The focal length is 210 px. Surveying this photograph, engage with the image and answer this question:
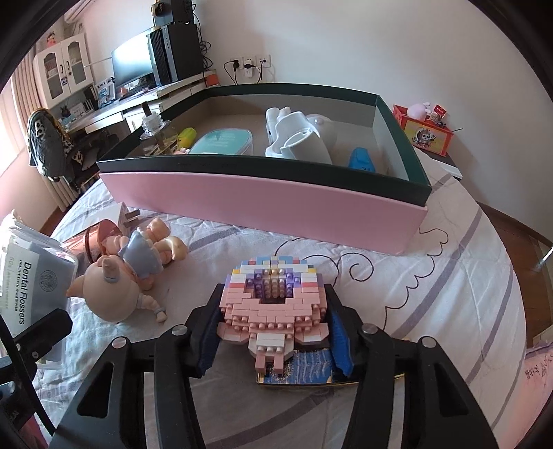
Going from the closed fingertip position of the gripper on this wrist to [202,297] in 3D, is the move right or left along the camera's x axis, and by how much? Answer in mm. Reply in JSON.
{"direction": "left", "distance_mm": 45}

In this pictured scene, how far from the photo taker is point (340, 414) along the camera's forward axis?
7.5 cm

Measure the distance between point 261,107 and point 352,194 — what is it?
0.873 feet

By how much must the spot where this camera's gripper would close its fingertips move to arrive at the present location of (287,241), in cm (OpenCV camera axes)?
(0.9, -3.3, 1.8)

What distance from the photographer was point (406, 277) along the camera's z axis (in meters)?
0.119

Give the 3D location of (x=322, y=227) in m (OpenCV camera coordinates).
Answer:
(0.032, -0.006, 0.134)

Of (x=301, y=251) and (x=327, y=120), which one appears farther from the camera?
(x=327, y=120)

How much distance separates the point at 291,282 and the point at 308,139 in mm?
88

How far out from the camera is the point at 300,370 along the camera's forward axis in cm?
8.4

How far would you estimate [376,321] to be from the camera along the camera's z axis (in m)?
0.104

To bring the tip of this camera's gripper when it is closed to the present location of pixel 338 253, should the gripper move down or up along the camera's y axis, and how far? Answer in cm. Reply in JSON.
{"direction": "up", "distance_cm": 2.5}

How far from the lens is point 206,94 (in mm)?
289

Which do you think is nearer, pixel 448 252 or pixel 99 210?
pixel 448 252

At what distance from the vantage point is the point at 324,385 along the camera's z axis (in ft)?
0.276

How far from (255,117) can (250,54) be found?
1.083 meters

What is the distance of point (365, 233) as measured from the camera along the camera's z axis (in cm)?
12.6

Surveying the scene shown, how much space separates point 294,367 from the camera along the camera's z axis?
0.085m

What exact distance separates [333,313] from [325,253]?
54 millimetres

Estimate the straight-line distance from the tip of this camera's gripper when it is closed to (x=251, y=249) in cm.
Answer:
3.5

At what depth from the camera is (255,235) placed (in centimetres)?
15.2

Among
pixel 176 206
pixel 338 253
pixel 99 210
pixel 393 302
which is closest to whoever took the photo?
pixel 393 302

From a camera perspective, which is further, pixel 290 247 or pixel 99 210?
pixel 99 210

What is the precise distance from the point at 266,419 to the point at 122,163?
0.681 ft

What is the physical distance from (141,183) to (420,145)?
4.021ft

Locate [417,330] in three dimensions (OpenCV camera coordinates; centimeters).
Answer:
(8.6, 5.6, 9.6)

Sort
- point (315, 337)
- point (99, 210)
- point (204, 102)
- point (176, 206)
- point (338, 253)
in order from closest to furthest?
point (315, 337), point (338, 253), point (176, 206), point (99, 210), point (204, 102)

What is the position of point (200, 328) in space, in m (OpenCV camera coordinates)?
(-0.030, 0.038, 0.078)
